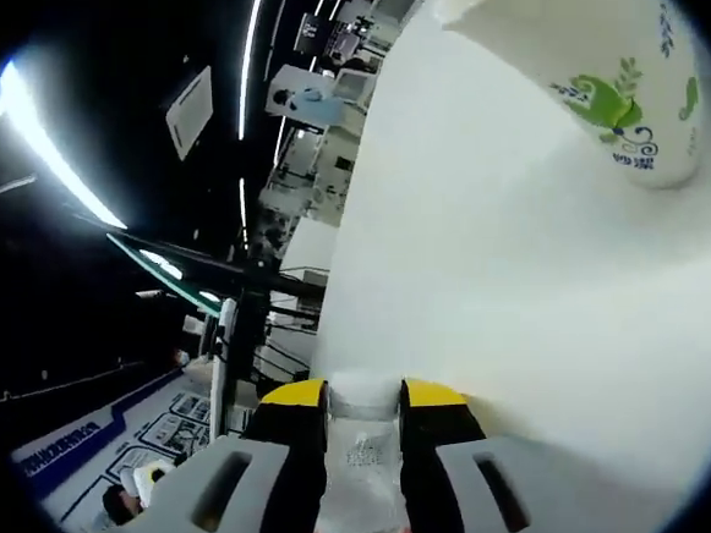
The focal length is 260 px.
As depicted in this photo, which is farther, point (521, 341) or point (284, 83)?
point (284, 83)

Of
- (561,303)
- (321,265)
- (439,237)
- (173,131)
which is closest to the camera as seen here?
(561,303)

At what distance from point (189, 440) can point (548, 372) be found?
330.4cm

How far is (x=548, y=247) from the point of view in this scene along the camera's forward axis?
0.087 metres

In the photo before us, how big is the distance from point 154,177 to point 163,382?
328.9 cm

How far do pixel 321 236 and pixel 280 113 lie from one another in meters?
4.143

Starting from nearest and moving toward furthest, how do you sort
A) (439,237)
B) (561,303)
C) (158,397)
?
(561,303) < (439,237) < (158,397)

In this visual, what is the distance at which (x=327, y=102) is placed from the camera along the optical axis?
275.1 cm

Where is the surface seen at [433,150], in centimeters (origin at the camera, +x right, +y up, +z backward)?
(7.0, 10.4, -20.8)

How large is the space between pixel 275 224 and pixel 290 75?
10.574 feet

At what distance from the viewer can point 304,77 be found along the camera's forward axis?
4.110m

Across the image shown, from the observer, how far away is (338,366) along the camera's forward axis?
11.29 inches

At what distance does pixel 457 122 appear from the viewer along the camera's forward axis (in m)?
0.179

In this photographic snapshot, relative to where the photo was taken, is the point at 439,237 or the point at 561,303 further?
the point at 439,237

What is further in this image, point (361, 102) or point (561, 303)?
point (361, 102)

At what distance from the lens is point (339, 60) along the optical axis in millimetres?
2048

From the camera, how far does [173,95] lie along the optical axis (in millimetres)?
1751

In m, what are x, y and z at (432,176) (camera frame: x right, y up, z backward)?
(0.064, 0.075, -0.200)

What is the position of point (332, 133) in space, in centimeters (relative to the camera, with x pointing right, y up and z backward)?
(-36.1, 204.0, -359.1)

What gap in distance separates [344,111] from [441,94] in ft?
10.465

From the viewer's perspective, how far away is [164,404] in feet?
8.156

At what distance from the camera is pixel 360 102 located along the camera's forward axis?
234.9 centimetres

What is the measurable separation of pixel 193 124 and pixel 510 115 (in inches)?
138.86
